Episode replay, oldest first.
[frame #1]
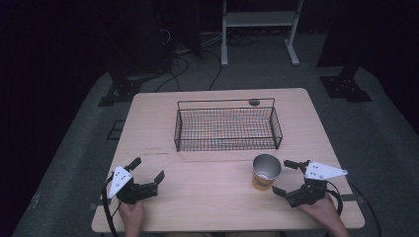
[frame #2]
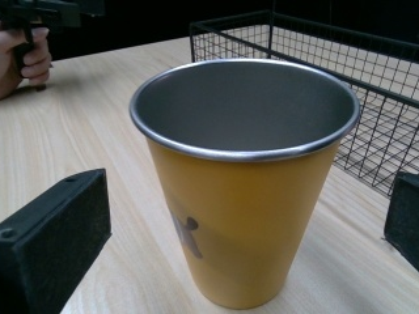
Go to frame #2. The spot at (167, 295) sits 16.2 cm from the camera.
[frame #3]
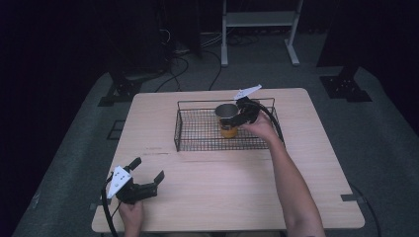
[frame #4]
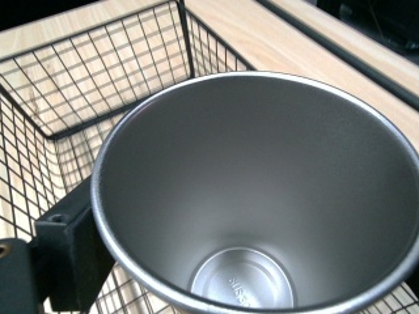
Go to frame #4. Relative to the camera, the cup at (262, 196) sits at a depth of 11.2 cm.
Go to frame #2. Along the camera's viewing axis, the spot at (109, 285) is 16.8 cm out.
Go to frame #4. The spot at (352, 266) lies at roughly 7.8 cm from the camera.
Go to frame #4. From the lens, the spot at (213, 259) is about 11.6 cm away.
